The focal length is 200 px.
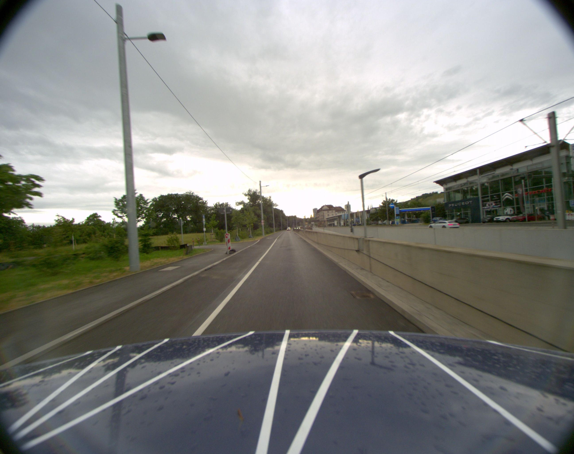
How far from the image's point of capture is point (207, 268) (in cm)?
860

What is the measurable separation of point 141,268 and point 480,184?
5661 cm

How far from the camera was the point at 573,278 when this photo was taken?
328 inches

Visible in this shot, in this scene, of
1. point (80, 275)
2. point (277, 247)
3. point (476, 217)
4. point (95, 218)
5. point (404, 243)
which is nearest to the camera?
point (80, 275)

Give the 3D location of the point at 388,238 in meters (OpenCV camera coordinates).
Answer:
(11.85, 1.07, 23.74)

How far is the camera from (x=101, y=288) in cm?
611

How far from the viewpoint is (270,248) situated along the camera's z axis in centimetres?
1622

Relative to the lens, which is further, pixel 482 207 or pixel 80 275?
pixel 482 207

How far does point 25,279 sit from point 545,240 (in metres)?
22.4

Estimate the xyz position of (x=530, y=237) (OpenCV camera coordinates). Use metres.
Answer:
(11.69, 0.40, 9.73)

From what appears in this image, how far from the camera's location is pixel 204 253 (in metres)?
14.1

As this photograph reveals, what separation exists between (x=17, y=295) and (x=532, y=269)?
2016 cm

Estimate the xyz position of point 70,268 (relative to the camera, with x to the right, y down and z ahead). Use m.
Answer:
(-10.08, 1.81, 9.32)

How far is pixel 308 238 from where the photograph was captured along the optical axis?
946 inches

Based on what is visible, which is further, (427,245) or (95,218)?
(95,218)

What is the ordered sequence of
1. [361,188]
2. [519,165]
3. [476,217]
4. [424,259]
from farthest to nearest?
[476,217]
[519,165]
[361,188]
[424,259]

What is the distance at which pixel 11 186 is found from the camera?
9.06m

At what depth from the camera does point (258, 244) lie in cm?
2048

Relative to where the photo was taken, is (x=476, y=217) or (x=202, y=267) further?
(x=476, y=217)

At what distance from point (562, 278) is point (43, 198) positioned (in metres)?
23.5

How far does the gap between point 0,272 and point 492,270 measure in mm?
27881

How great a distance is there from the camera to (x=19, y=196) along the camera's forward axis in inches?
329

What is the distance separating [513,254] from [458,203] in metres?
51.2
